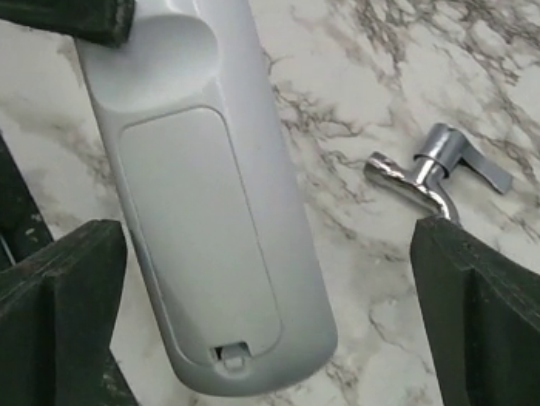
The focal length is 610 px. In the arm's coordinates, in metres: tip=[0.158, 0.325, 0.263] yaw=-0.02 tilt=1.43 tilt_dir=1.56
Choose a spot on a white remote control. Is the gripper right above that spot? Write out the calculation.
White remote control: at (184, 104)
Going straight down, the gripper lands at: (267, 233)
Error right in the image ≈ -0.017 m
Error up in the image ≈ 0.022 m
Image right, in the arm's axes = (cos(yaw), sin(yaw)) = (cos(-0.02), sin(-0.02)) = (1.000, -0.020)
Image up, in the arm's axes = (-sin(yaw), cos(yaw)) = (0.020, 1.000)
Move = error right * image right + error up * image up = -0.017 * (1.000, -0.020) + 0.022 * (0.020, 1.000) = (-0.017, 0.022) m
New position = tip + move = (0.158, 0.325) + (-0.017, 0.022) = (0.141, 0.347) m
Length of the move = sqrt((-0.017)^2 + 0.022^2) = 0.028 m
Lined up (within 0.02 m)? 0.028 >= 0.02, so no
